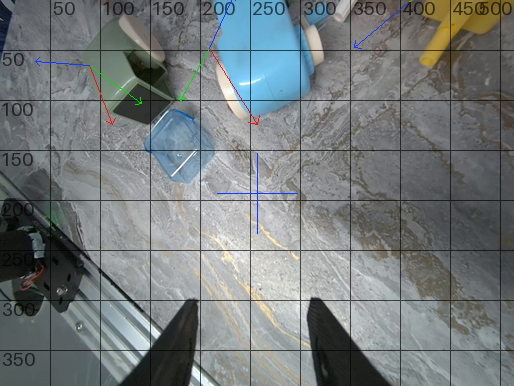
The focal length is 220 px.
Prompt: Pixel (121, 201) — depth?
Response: 26.8 centimeters

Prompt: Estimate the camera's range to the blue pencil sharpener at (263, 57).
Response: 15.4 centimeters

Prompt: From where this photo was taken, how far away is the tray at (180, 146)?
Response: 24.1 centimeters

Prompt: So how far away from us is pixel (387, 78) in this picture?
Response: 17.8 centimeters

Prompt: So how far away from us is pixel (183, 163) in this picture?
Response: 24.0 centimeters

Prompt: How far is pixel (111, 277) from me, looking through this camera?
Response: 27.3 centimeters

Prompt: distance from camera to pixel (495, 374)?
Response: 15.6 centimeters

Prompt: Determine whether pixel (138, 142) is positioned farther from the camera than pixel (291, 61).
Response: Yes

